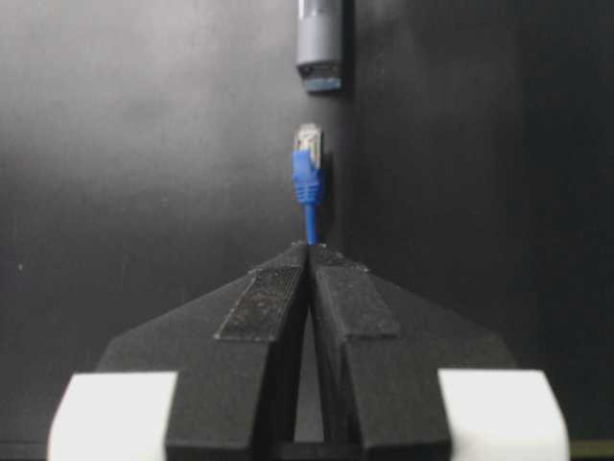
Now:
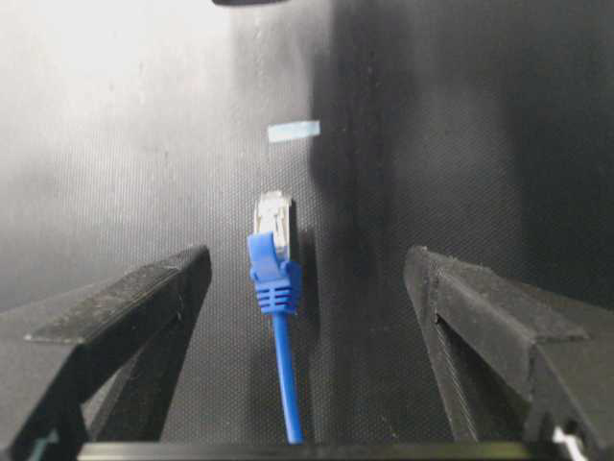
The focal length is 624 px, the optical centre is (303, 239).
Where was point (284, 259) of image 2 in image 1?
[315, 168]
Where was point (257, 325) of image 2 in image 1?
[292, 211]
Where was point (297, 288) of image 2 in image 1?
[322, 188]
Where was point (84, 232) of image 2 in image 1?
[176, 142]
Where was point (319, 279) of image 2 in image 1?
[335, 184]
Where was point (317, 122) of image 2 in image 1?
[341, 78]
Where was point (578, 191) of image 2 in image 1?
[510, 139]
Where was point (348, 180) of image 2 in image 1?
[359, 119]
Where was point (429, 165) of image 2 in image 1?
[414, 114]
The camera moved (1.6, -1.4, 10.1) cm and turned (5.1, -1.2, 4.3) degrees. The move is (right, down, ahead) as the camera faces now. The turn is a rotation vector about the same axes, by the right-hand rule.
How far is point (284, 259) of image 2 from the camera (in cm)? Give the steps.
Same point in image 1: (315, 168)
Lens distortion: small
Corrected for the turn = (315, 168) rotated by (-5.1, 1.2, -4.3) degrees = (325, 223)
Parallax in x = 325 - 284 = 41 px
Pixels from centre = 325 - 303 = 22 px
Depth = (focal length * move right - pixels from centre * move ahead) / parallax = (624 * 1.6 - 22 * 10.1) / 41 = (998.4 - 222.2) / 41 = 776.2 / 41 = 18.9 cm
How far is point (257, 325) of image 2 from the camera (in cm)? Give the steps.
Same point in image 1: (292, 211)
Lens distortion: small
Corrected for the turn = (292, 211) rotated by (-5.1, 1.2, -4.3) degrees = (305, 267)
Parallax in y = 267 - 325 = -58 px
Pixels from centre = 267 - 239 = 28 px
Depth = (focal length * move down - pixels from centre * move ahead) / parallax = (624 * (-1.4) - 28 * 10.1) / (-58) = (-873.6 - 282.8) / (-58) = -1156.4 / (-58) = 19.9 cm
